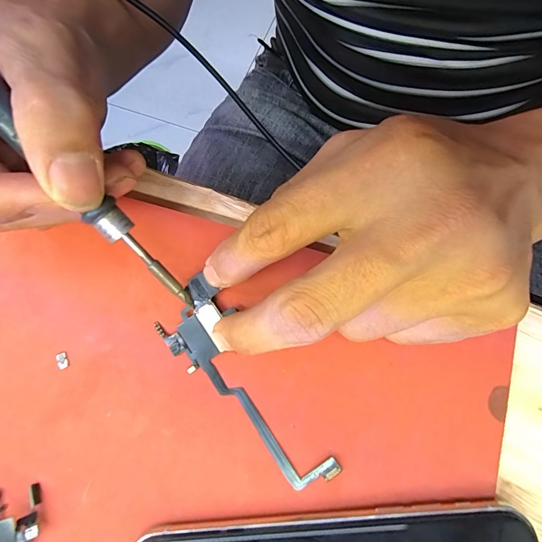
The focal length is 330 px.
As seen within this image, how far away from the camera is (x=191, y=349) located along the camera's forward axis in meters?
0.144

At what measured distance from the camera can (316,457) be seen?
0.426 feet

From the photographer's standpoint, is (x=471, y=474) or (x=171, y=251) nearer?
(x=471, y=474)

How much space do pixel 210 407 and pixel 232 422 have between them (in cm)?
1.1

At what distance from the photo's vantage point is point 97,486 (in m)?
0.132

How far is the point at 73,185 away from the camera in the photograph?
0.353 feet

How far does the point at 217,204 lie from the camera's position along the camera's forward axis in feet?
0.562

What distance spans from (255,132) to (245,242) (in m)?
0.245

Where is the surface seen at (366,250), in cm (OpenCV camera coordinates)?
(2.7, -0.6, 9.4)

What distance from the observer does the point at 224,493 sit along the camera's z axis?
0.128 m

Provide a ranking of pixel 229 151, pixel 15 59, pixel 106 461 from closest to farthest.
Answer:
pixel 15 59 < pixel 106 461 < pixel 229 151

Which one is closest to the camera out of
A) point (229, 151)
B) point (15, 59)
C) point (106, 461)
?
point (15, 59)

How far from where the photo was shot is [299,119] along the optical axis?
0.328 meters

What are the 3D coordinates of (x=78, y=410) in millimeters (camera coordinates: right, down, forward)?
(-81, 58, 141)

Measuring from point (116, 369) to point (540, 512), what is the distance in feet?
0.580

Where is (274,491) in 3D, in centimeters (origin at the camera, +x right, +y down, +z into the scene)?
(0.2, 8.4, 12.7)

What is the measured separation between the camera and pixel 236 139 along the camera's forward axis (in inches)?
12.79

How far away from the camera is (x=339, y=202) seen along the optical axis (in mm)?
99

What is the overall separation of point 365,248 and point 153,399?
4.20 inches

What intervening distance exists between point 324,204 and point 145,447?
0.388ft

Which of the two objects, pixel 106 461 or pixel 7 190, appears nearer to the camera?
pixel 7 190

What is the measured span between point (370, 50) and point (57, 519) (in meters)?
0.325

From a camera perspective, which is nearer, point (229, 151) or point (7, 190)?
point (7, 190)
